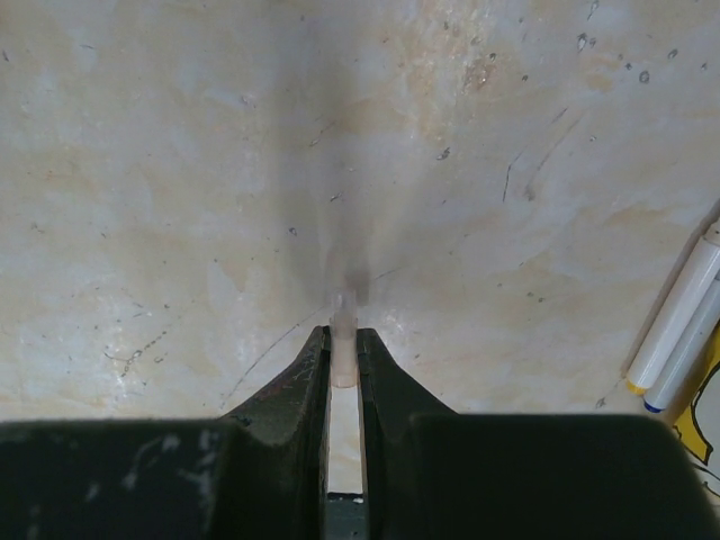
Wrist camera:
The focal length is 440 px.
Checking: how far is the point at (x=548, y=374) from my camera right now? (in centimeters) Roughly 18.2 centimeters
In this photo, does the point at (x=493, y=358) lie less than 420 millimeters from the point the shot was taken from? Yep
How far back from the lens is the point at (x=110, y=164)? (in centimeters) Roughly 12.0 centimeters
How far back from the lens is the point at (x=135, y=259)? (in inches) Roughly 5.5 inches
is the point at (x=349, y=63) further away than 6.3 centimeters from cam Yep
